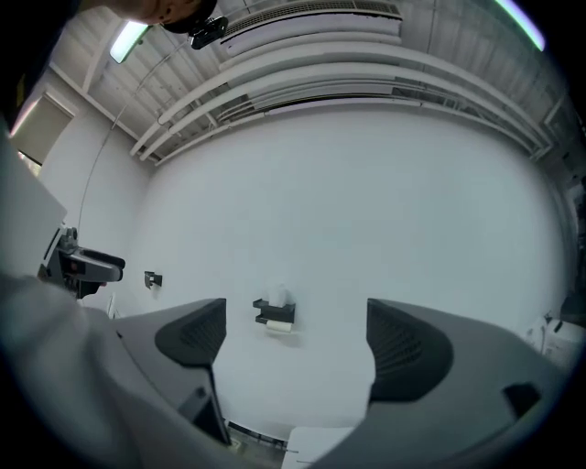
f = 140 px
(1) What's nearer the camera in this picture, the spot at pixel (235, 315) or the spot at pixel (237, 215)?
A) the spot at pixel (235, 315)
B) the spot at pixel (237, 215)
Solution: A)
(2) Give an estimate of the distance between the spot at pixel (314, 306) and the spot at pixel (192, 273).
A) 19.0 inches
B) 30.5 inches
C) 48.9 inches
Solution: B)
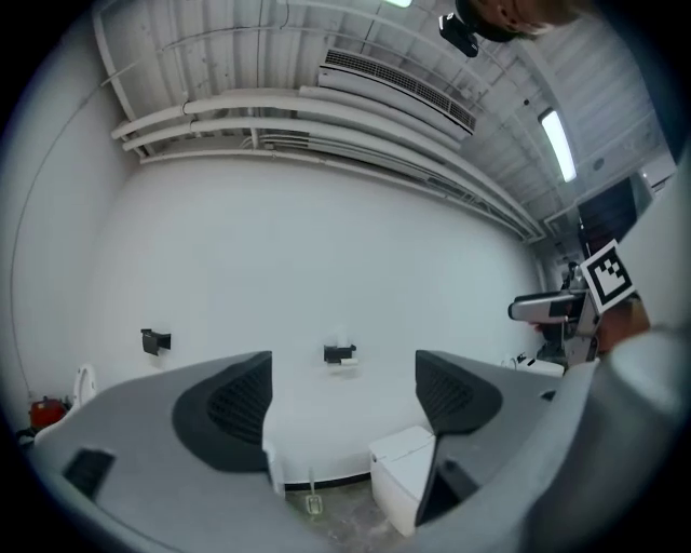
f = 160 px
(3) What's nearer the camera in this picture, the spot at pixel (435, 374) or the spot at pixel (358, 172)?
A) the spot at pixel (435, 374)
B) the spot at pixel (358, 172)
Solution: A)
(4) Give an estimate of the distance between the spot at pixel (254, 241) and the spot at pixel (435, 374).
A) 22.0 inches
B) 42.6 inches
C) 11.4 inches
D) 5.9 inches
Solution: B)
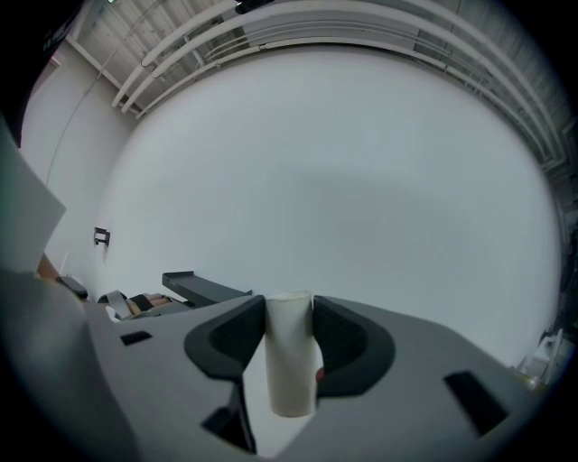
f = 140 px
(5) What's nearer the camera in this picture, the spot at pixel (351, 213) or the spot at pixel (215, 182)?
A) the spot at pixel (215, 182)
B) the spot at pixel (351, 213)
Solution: B)
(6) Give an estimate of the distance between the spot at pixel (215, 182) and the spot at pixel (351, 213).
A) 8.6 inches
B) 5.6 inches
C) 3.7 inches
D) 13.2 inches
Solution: D)
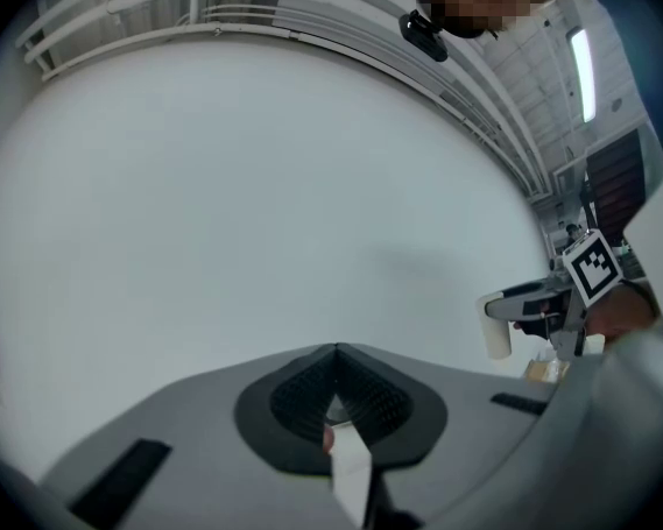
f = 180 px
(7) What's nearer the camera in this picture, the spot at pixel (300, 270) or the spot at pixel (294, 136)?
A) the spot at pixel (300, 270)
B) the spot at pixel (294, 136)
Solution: A)
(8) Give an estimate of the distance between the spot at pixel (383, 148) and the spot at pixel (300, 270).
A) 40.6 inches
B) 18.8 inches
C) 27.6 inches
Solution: B)
